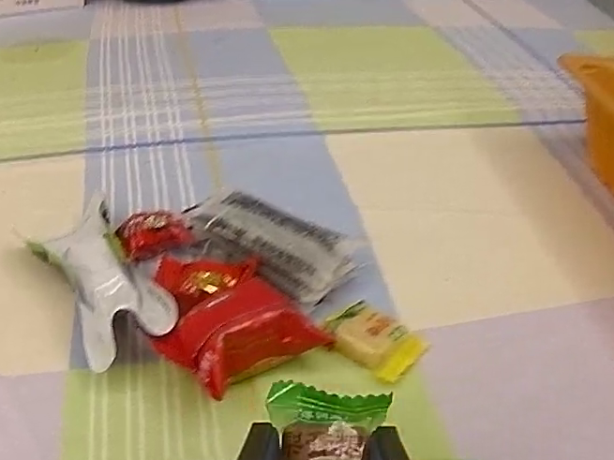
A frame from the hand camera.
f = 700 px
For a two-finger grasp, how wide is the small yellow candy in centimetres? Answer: 3 cm
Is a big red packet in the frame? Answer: yes
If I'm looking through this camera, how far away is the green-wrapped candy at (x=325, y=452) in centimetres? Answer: 14 cm
